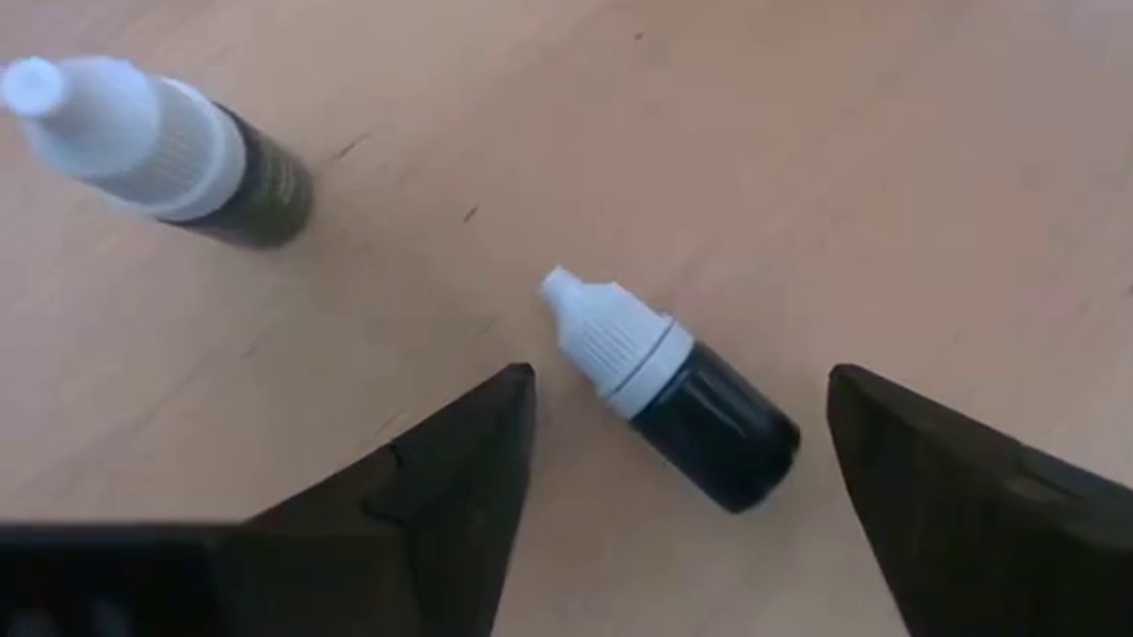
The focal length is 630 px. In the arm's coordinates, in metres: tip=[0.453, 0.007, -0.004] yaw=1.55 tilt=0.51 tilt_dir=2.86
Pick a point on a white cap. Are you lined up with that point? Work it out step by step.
White cap: at (621, 343)
Going straight down, the gripper lands at: (673, 397)
Offset right in the image ≈ -0.011 m
Offset up in the image ≈ 0.009 m
Image right, in the arm's axes = (cos(yaw), sin(yaw)) = (cos(1.55), sin(1.55)) = (0.021, 1.000)
Image up, in the arm's axes = (-sin(yaw), cos(yaw)) = (-1.000, 0.021)
Move = offset right × image right + offset up × image up = -0.011 × (0.021, 1.000) + 0.009 × (-1.000, 0.021) = (-0.009, -0.011) m
Target = tip + move = (0.453, 0.007) + (-0.009, -0.011) = (0.444, -0.004) m
Length of the move = √((-0.009)² + (-0.011)²) = 0.014 m
Lined up (within 0.02 m)? 0.014 < 0.02, so yes
